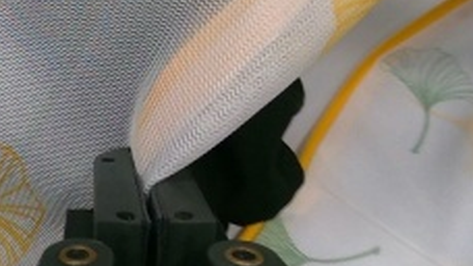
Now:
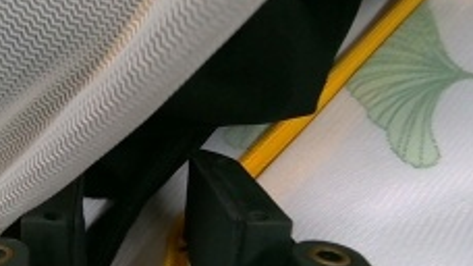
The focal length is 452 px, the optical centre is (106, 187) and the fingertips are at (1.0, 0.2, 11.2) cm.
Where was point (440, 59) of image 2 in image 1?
[291, 249]
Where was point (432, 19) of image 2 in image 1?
[281, 223]
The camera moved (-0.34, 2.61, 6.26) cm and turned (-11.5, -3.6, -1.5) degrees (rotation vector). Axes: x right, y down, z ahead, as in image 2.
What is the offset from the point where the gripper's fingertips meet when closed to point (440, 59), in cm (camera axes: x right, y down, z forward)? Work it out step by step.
Same point in image 1: (291, 249)
Lens distortion: small
With the camera's turn undone = (291, 249) rotated by (11.5, 3.6, 1.5) degrees = (323, 164)
Parallax in x = 323 - 440 = -117 px
Pixels from centre = 323 - 106 = 217 px
Depth = (focal length * move right - pixels from centre * move ahead) / parallax = (452 * (-0.34) - 217 * 6.26) / (-117) = (-153.68 - 1358.42) / (-117) = -1512.1 / (-117) = 12.9 cm
Right of the camera ~ 9.7 cm
Down from the camera ~ -3.7 cm
From the fingertips = (right, down, depth) - fingertips = (9.7, -3.7, 12.9) - (1.0, 0.2, 11.2) = (8.7, -3.9, 1.7) cm
If I closed now, would that point be between the fingertips? no
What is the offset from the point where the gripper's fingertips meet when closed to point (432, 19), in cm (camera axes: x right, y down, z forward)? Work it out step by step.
Same point in image 1: (281, 223)
Lens distortion: small
With the camera's turn undone = (281, 223) rotated by (11.5, 3.6, 1.5) degrees = (315, 137)
Parallax in y = 137 - 19 = 118 px
Pixels from centre = 137 - 187 = -50 px
Depth = (focal length * move down - pixels from centre * move ahead) / parallax = (452 * 2.61 - (-50) * 6.26) / 118 = (1179.72 - (-313)) / 118 = 1492.72 / 118 = 12.7 cm
Right of the camera = (x - centre x) * depth / focal length = (432 - 106) * 12.7 / 452 = 9.2 cm
Down from the camera = (y - centre y) * depth / focal length = (19 - 187) * 12.7 / 452 = -4.7 cm
From the fingertips = (right, down, depth) - fingertips = (9.2, -4.7, 12.7) - (1.0, 0.2, 11.2) = (8.2, -4.9, 1.5) cm
If I closed now, would that point be between the fingertips? no
